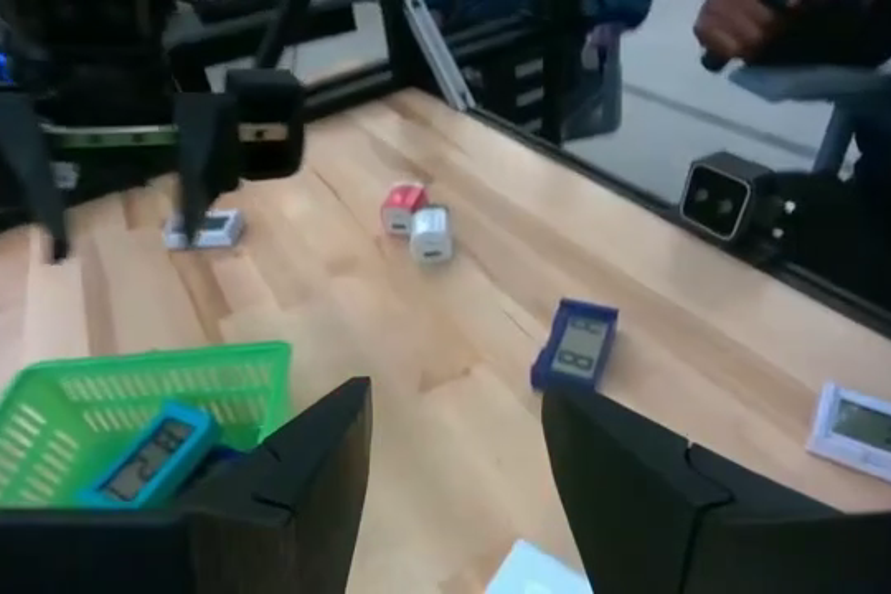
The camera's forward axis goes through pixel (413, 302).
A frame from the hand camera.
What would the camera-frame (x right, y down, z forward) coordinates of the grey display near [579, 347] be, in mm, if you shifted the origin to the gripper's fingertips?
(81, 6, 184)

Relative to the camera, what is the 3D location of the blue timer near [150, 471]? Give three values in mm along the axes x right, y down, z forward.
(-125, 80, 252)

